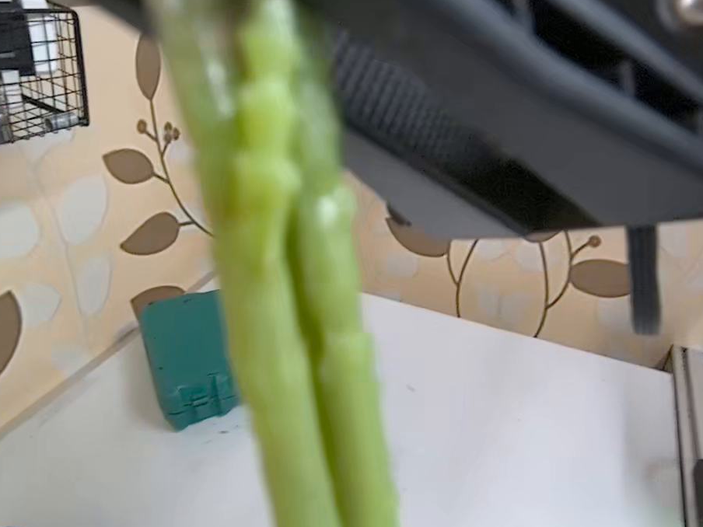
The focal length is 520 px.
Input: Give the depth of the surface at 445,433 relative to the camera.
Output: 583mm
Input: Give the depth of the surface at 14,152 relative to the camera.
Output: 599mm
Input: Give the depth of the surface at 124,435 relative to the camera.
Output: 594mm
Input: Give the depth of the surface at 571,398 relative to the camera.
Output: 623mm
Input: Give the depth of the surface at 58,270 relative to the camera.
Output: 663mm
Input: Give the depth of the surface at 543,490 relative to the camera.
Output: 511mm
